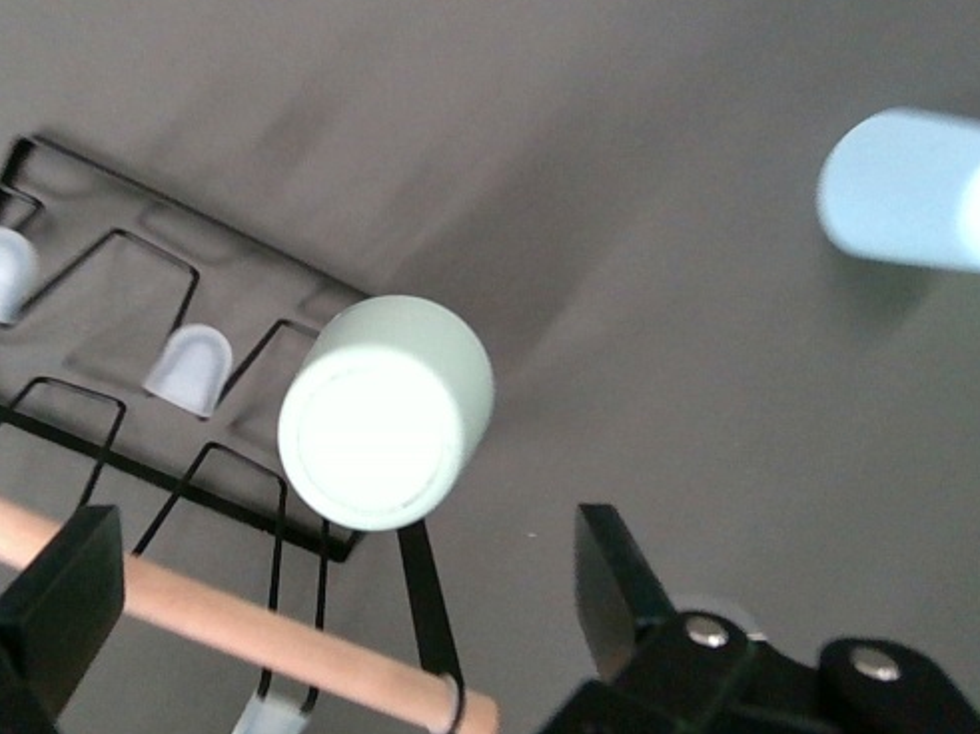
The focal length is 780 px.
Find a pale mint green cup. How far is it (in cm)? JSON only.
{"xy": [382, 409], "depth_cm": 22.5}
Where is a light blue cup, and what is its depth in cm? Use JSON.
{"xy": [925, 190], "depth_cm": 33.8}
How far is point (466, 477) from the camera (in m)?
0.408
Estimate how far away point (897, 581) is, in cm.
45.2
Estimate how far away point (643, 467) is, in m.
0.418
